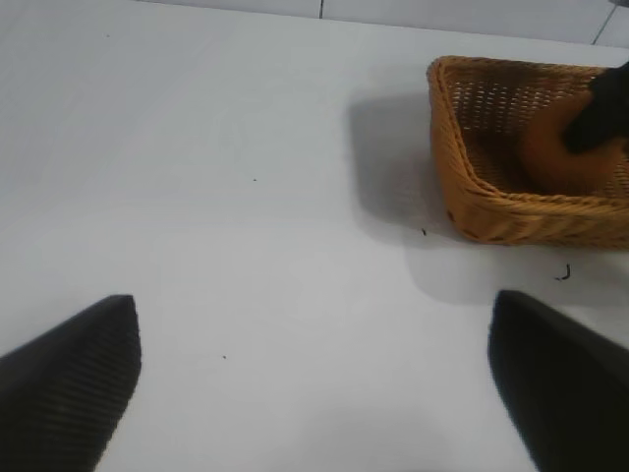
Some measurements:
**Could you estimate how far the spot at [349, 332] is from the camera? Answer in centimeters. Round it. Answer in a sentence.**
The distance from the camera to the spot at [349, 332] is 40 centimeters.

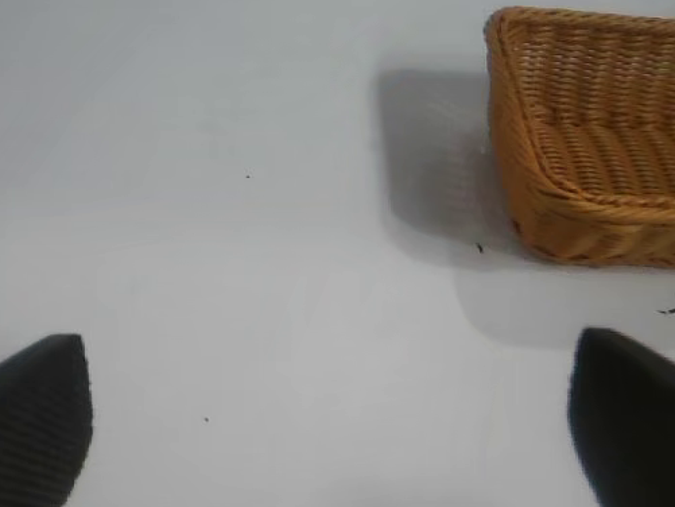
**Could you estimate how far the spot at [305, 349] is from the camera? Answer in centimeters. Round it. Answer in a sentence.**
The distance from the camera to the spot at [305, 349] is 41 centimeters.

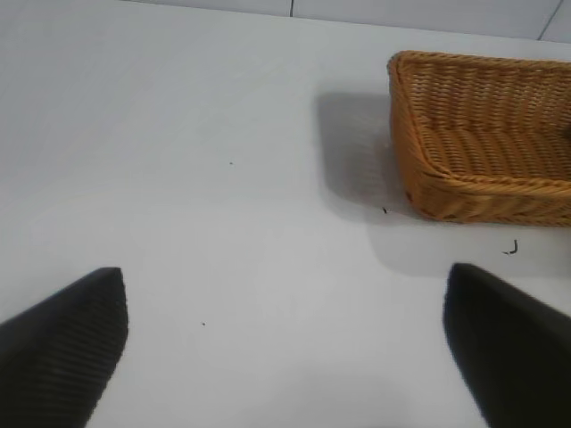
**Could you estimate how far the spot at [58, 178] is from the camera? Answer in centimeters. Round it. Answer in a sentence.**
The distance from the camera to the spot at [58, 178] is 46 centimeters.

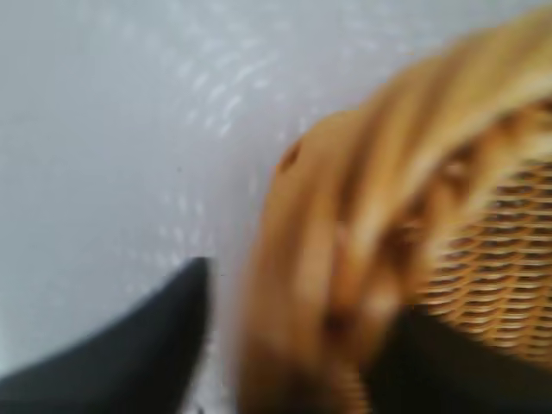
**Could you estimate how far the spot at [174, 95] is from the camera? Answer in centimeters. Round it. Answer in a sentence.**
The distance from the camera to the spot at [174, 95] is 13 centimeters.

